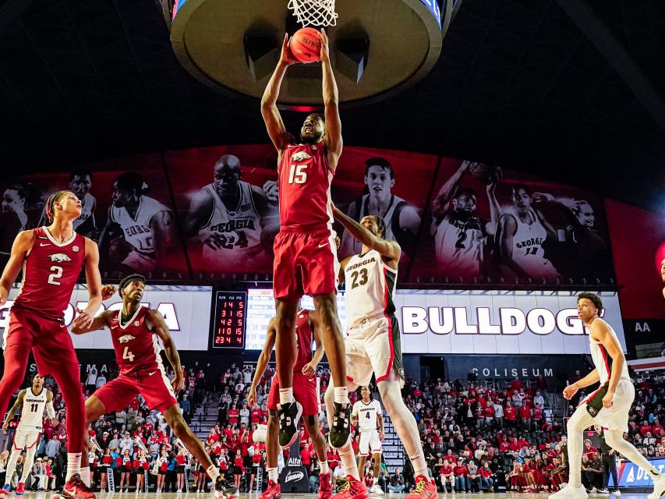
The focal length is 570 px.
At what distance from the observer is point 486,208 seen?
24.2 m

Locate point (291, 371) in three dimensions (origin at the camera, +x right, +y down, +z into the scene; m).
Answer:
(-0.29, 0.88, 4.09)

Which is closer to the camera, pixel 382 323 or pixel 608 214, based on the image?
pixel 382 323

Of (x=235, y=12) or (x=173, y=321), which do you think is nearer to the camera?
(x=235, y=12)

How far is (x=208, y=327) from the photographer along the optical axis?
71.5 feet

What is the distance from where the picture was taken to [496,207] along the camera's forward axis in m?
24.3

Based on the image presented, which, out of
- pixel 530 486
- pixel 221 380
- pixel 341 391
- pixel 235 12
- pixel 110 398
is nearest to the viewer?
pixel 341 391

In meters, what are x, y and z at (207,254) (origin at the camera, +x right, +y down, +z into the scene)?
(-5.07, 0.21, 22.94)

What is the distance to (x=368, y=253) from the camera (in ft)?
17.9

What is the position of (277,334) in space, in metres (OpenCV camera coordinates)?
(-0.39, 0.61, 4.07)

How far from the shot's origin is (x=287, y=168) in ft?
14.2

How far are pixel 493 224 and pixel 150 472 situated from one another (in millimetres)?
16315

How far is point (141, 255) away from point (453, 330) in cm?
1291

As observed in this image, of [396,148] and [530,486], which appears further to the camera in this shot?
[396,148]

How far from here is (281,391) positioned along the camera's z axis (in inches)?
158

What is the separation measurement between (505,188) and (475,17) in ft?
30.7

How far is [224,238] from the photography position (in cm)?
2317

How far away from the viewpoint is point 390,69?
792 centimetres

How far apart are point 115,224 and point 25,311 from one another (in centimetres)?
1993

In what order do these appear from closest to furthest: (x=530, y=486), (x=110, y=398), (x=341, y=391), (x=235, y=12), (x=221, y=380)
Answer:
(x=341, y=391) < (x=110, y=398) < (x=235, y=12) < (x=530, y=486) < (x=221, y=380)

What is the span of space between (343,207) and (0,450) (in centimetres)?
1495

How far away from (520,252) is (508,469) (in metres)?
9.64

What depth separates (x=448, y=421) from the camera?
19549 millimetres
